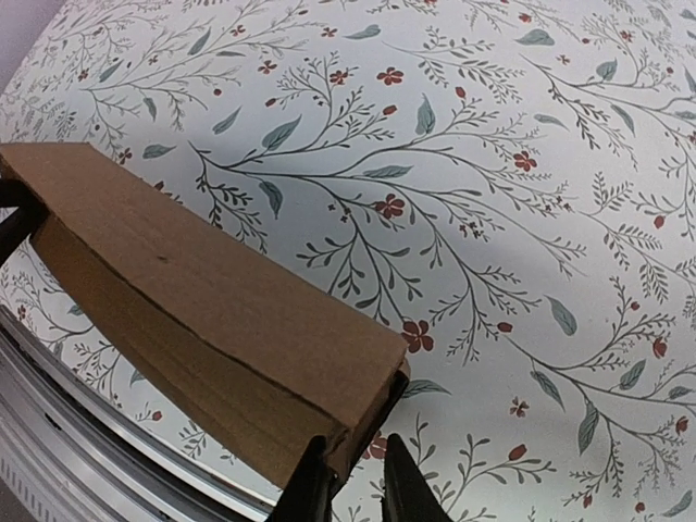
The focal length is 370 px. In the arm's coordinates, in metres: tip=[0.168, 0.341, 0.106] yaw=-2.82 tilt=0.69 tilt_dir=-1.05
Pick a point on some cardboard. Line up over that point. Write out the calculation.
Cardboard: at (274, 364)
Where the gripper would land: (382, 402)
Offset right in the picture ≈ -0.008 m
Offset up in the picture ≈ 0.026 m
Picture right, in the arm's axes = (cos(yaw), sin(yaw)) = (cos(-2.82), sin(-2.82)) = (-0.949, -0.316)
Picture up, in the arm's axes = (-sin(yaw), cos(yaw)) = (0.316, -0.949)
Move = offset right × picture right + offset up × picture up = -0.008 × (-0.949, -0.316) + 0.026 × (0.316, -0.949) = (0.016, -0.022) m
Goal = tip + move = (0.168, 0.341) + (0.016, -0.022) = (0.184, 0.319) m
Length of the move = √(0.016² + (-0.022)²) = 0.027 m
Lined up before the move (within 0.02 m)? 0.027 ≥ 0.02, so no
